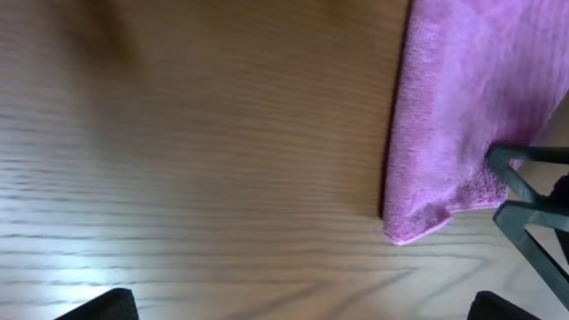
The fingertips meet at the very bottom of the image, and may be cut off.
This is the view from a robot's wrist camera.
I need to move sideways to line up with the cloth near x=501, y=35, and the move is 13.7 centimeters right.
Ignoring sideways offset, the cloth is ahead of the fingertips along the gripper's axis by 19.0 centimeters.
